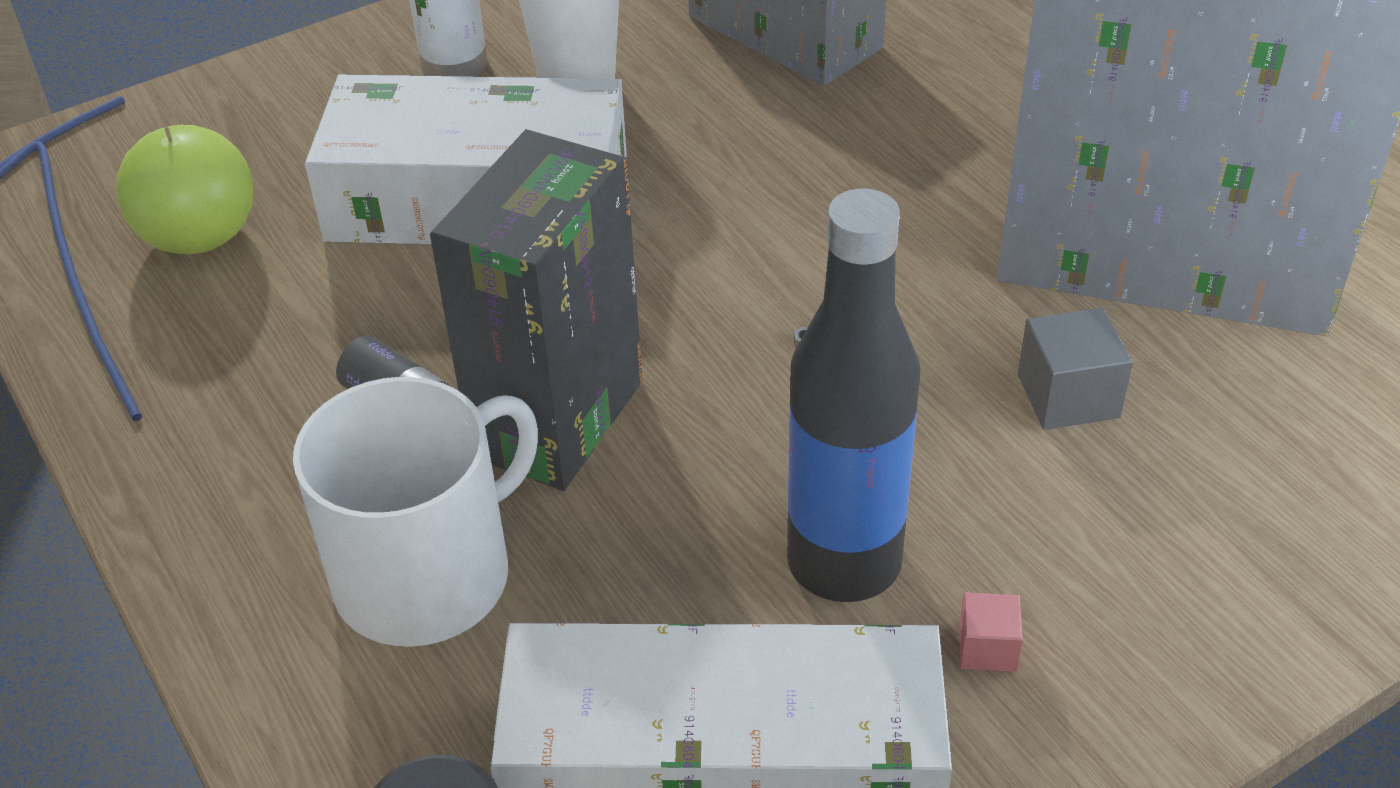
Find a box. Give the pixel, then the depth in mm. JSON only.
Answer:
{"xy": [437, 144], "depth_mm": 1024}

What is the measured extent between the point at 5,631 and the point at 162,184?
91.5 cm

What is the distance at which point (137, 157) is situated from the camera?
1.011m

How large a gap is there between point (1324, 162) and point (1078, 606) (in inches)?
10.93

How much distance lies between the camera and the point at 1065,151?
937 mm

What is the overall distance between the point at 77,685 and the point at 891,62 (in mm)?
1057

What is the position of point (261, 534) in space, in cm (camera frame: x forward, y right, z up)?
(89.0, -23.4, -7.5)

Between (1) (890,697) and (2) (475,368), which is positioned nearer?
(1) (890,697)

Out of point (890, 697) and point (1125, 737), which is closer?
point (890, 697)

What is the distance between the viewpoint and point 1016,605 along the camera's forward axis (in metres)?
0.810

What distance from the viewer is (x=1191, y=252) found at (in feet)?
3.151

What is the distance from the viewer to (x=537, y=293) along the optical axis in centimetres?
80.3

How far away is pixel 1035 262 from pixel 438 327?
0.360 metres

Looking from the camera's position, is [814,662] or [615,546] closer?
[814,662]

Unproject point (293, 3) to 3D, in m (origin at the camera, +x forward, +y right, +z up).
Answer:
(2.569, -0.626, 0.602)

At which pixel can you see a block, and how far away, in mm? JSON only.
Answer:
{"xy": [1074, 368], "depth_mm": 899}

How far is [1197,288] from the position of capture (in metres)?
0.977

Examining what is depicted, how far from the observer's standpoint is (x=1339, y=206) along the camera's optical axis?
911 millimetres

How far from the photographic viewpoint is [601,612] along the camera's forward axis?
2.782 ft
